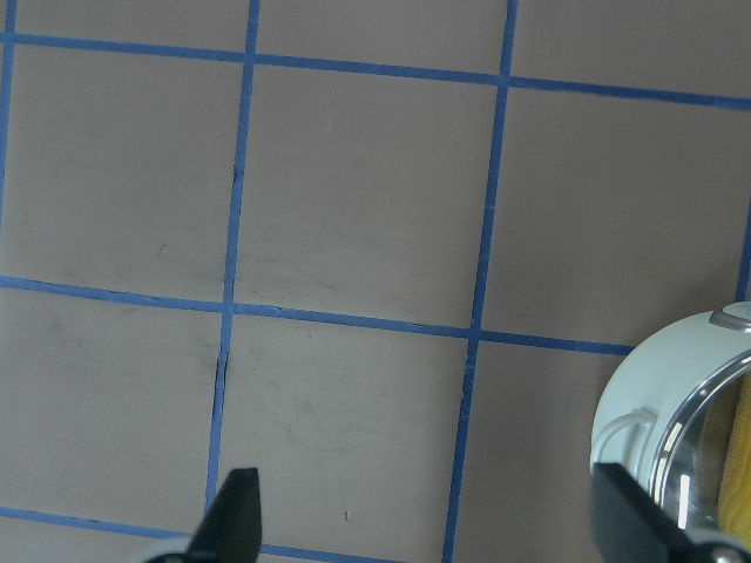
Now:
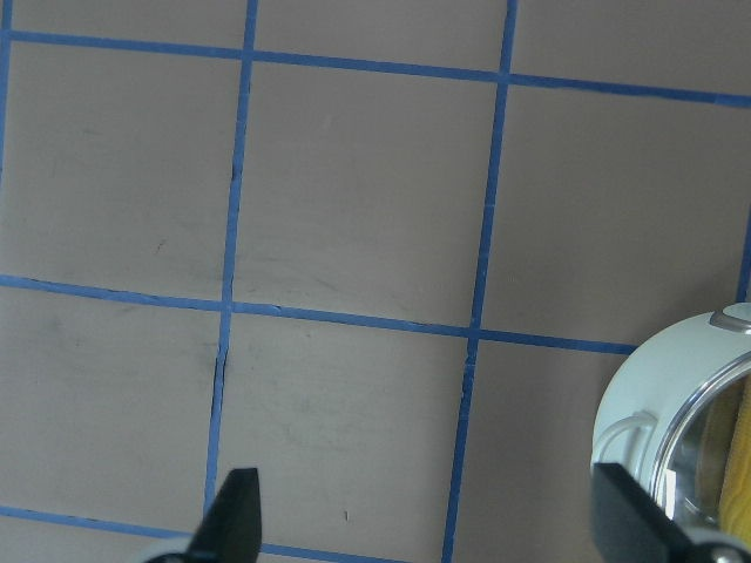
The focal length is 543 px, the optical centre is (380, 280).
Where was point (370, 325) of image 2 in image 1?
[370, 326]
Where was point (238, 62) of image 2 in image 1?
[240, 65]
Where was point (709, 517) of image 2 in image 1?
[707, 516]
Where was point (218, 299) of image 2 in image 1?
[220, 300]
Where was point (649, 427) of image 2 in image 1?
[648, 424]
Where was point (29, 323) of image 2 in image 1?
[31, 324]
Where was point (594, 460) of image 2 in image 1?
[593, 459]
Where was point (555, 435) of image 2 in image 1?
[555, 436]
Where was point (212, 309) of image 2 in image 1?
[213, 310]
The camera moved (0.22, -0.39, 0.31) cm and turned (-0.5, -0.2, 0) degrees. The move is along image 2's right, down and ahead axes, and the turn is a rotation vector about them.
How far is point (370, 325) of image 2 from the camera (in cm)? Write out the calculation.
In image 1: (370, 326)
Lens distortion: small
Without the rotation = (370, 326) rotated by (0.5, 0.2, 0) degrees = (372, 321)
Parallax in y = 321 - 325 = -4 px, too small to triangulate
Estimated depth ≈ 52.3 cm
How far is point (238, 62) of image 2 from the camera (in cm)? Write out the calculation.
In image 1: (240, 65)
Lens distortion: small
Without the rotation = (240, 65) rotated by (0.5, 0.2, 0) degrees = (242, 60)
Parallax in x = 242 - 238 = 4 px, too small to triangulate
Estimated depth ≈ 51.3 cm
